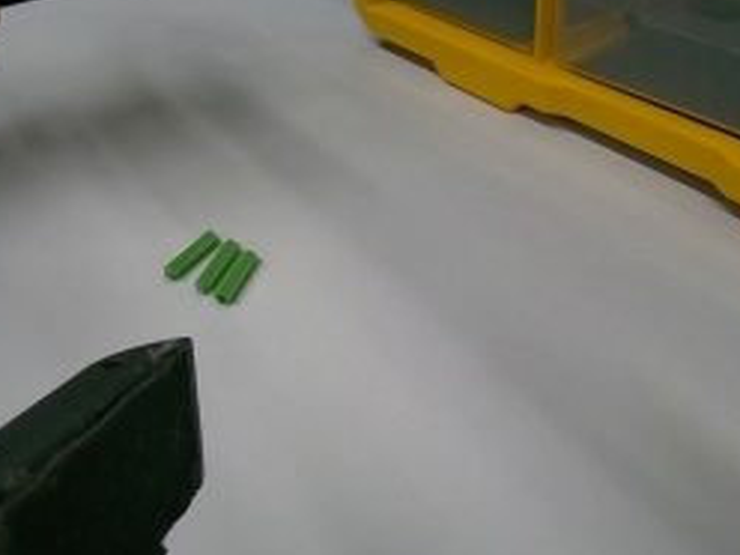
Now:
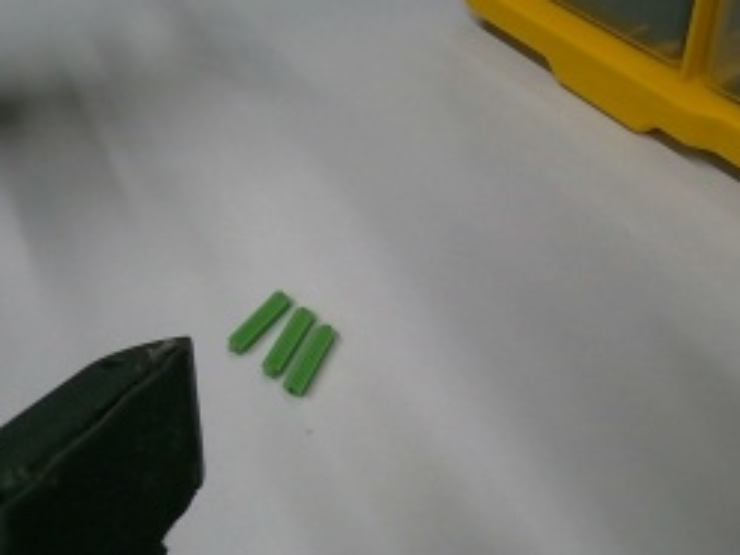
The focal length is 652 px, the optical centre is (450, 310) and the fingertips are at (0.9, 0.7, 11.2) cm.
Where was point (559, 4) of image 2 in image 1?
[441, 18]
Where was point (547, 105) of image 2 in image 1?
[436, 98]
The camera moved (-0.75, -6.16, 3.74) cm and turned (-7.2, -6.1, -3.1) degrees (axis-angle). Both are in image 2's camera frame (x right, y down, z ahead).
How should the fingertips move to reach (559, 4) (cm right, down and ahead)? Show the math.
In image 1: (441, 18)
Lens distortion: small
With the camera's turn undone = (441, 18) rotated by (7.2, 6.1, 3.1) degrees = (532, -87)
Parallax in y = -87 - 4 = -91 px
Pixels from centre = -87 - 310 = -397 px
Depth = (focal length * move down - pixels from centre * move ahead) / parallax = (652 * (-6.16) - (-397) * 3.74) / (-91) = (-4016.32 - (-1484.78)) / (-91) = -2531.54 / (-91) = 27.8 cm
Right of the camera = (x - centre x) * depth / focal length = (559 - 450) * 27.8 / 652 = 4.6 cm
Down from the camera = (y - centre y) * depth / focal length = (4 - 310) * 27.8 / 652 = -13.0 cm
From the fingertips = (right, down, depth) - fingertips = (4.6, -13.0, 27.8) - (0.9, 0.7, 11.2) = (3.7, -13.7, 16.6) cm
Between the fingers? no
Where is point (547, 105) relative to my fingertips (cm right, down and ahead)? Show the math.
In image 1: (436, 98)
Lens distortion: small
With the camera's turn undone = (436, 98) rotated by (7.2, 6.1, 3.1) degrees = (521, 3)
Parallax in y = 3 - 105 = -102 px
Pixels from centre = 3 - 310 = -307 px
Depth = (focal length * move down - pixels from centre * move ahead) / parallax = (652 * (-6.16) - (-307) * 3.74) / (-102) = (-4016.32 - (-1148.18)) / (-102) = -2868.14 / (-102) = 28.1 cm
Right of the camera = (x - centre x) * depth / focal length = (547 - 450) * 28.1 / 652 = 4.2 cm
Down from the camera = (y - centre y) * depth / focal length = (105 - 310) * 28.1 / 652 = -8.8 cm
From the fingertips = (right, down, depth) - fingertips = (4.2, -8.8, 28.1) - (0.9, 0.7, 11.2) = (3.3, -9.5, 16.9) cm
Between the fingers? no
